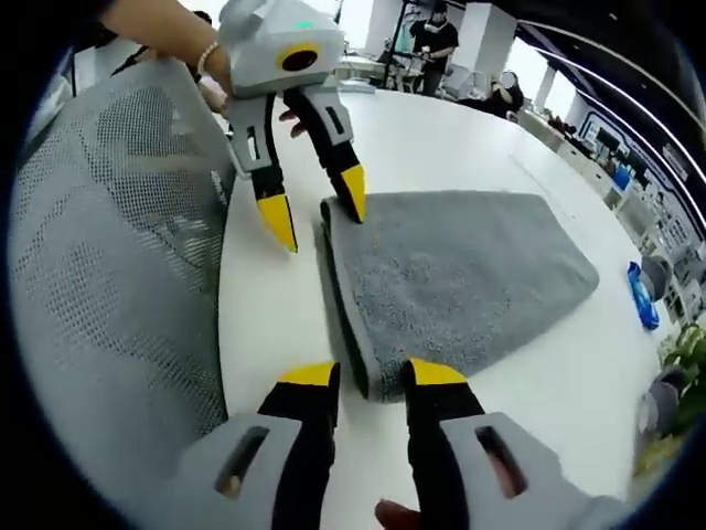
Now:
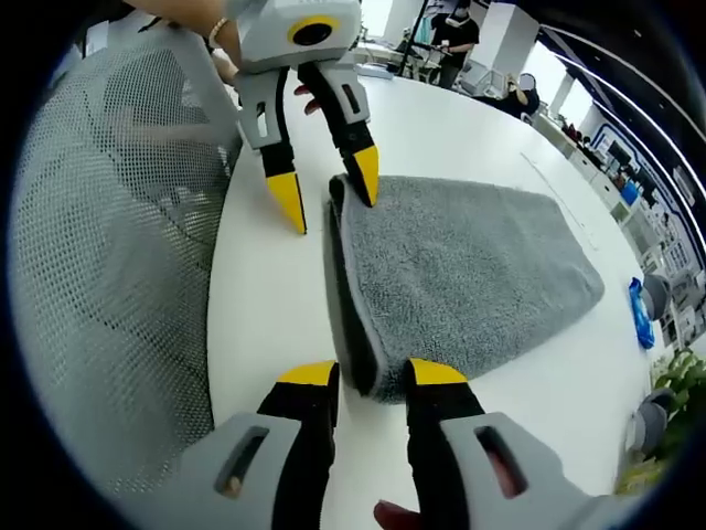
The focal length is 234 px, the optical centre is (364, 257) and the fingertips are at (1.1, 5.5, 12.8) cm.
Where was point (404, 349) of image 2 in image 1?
[402, 352]
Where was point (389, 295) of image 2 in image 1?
[383, 305]
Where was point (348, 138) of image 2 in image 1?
[334, 158]
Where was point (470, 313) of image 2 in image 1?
[462, 316]
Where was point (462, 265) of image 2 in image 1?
[451, 272]
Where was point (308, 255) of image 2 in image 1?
[305, 274]
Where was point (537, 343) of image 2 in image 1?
[533, 337]
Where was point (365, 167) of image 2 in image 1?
[352, 186]
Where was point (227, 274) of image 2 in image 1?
[232, 296]
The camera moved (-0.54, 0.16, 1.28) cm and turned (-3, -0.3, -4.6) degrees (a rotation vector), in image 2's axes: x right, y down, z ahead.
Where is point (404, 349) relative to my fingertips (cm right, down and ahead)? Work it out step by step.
Match in image 1: (402, 352)
Lens distortion: small
Without the rotation = (402, 352) rotated by (3, 0.3, 4.6) degrees = (395, 341)
Disparity in x = 395 - 404 = -9 px, too small to triangulate
Estimated depth ≈ 12.7 cm
Right of the camera ≈ 2.3 cm
Down from the camera ≈ 5.3 cm
From the fingertips = (right, down, depth) - fingertips = (2.3, 5.3, 12.7) - (1.1, 5.5, 12.8) = (1.2, -0.2, -0.1) cm
Would closing now pinch that exact spot? yes
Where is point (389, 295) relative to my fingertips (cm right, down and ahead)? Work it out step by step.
Match in image 1: (383, 305)
Lens distortion: small
Without the rotation = (383, 305) rotated by (3, 0.3, 4.6) degrees = (381, 294)
Disparity in x = 381 - 389 = -8 px, too small to triangulate
Estimated depth ≈ 14.7 cm
Right of the camera = (x - centre x) * depth / focal length = (389 - 364) * 14.7 / 234 = 1.6 cm
Down from the camera = (y - centre y) * depth / focal length = (295 - 257) * 14.7 / 234 = 2.4 cm
From the fingertips = (right, down, depth) - fingertips = (1.6, 2.4, 14.7) - (1.1, 5.5, 12.8) = (0.5, -3.1, 1.9) cm
Would closing now pinch that exact spot? no
